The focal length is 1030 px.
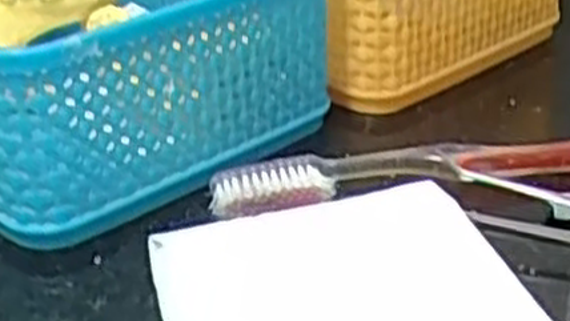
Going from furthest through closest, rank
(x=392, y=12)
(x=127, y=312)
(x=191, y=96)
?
1. (x=392, y=12)
2. (x=191, y=96)
3. (x=127, y=312)

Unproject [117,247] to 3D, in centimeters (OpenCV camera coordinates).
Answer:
(-4.9, 2.5, 31.1)

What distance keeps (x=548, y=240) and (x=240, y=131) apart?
106 mm

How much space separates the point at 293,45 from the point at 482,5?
9.3 cm

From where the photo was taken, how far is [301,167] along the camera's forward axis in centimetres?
32.4

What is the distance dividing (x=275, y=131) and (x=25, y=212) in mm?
89

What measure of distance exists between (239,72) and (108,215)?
0.201 ft

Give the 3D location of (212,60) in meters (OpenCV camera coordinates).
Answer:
(-0.022, -0.031, 0.323)

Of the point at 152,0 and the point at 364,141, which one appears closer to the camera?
the point at 364,141

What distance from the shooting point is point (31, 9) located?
15.52 inches

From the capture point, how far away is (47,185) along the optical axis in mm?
300

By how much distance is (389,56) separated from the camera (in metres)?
0.369

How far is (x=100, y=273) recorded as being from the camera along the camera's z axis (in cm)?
29.9

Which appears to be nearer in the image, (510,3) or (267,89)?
(267,89)

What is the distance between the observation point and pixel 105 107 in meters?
0.301

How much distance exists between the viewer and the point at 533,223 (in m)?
0.307

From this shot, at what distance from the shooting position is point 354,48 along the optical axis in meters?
0.370

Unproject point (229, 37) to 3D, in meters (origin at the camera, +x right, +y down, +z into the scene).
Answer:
(-0.017, -0.038, 0.325)

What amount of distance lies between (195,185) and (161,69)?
4.1 centimetres

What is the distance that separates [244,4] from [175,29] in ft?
0.086

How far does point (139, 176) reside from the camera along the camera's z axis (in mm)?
318

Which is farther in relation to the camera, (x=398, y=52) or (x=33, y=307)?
(x=398, y=52)

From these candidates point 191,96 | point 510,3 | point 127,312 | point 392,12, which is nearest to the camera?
point 127,312
